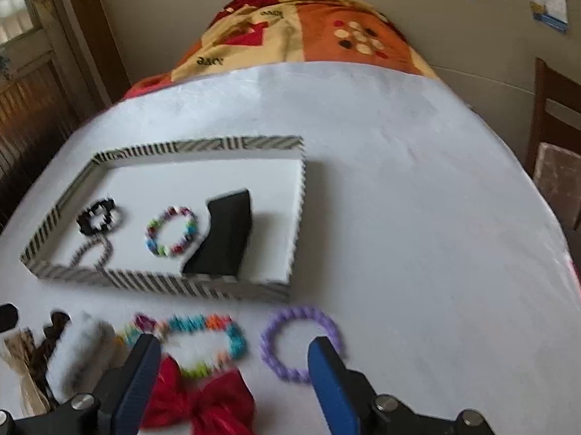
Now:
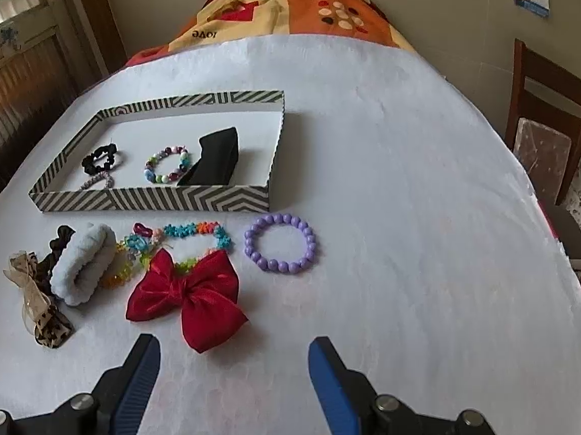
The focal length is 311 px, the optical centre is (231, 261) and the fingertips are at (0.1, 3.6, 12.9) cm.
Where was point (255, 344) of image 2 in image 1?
out of view
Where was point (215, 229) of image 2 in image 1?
[227, 325]
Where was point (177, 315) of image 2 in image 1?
[186, 429]
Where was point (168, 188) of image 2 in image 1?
[172, 277]
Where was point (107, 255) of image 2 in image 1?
[107, 353]
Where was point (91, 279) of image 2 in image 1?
[90, 381]
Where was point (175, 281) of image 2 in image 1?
[184, 393]
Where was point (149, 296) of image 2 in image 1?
[156, 407]
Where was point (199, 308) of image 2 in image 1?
[210, 430]
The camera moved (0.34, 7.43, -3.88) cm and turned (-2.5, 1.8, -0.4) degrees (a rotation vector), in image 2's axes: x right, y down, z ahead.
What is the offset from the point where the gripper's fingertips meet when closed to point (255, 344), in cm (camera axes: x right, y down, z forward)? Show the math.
In image 1: out of view, so can't triangulate
Depth by eye ≈ 23.3 cm
Right of the camera ≈ 1.8 cm
Down from the camera ≈ 6.5 cm
From the fingertips = (right, down, depth) - fingertips = (1.8, 6.5, 23.3) - (0.1, 3.6, 12.9) = (1.7, 2.9, 10.4) cm
Between the fingers? no
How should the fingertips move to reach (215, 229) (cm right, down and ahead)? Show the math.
In image 1: (227, 325)
Lens distortion: small
With the camera's turn undone = (227, 325) rotated by (2.5, -1.8, 0.4) degrees = (217, 311)
Parallax in y = 311 - 229 = 82 px
Pixels from centre = 311 - 261 = 50 px
Depth = (focal length × move down - pixels from centre × move ahead) / parallax = (311 × 7.43 - 50 × (-3.88)) / 82 = (2310.73 - (-194)) / 82 = 2504.73 / 82 = 30.5 cm
Right of the camera = (x - centre x) × depth / focal length = (215 - 231) × 30.5 / 311 = -1.6 cm
Down from the camera = (y - centre y) × depth / focal length = (229 - 261) × 30.5 / 311 = -3.1 cm
From the fingertips = (right, down, depth) - fingertips = (-1.6, -3.1, 30.5) - (0.1, 3.6, 12.9) = (-1.7, -6.7, 17.6) cm
Between the fingers? no
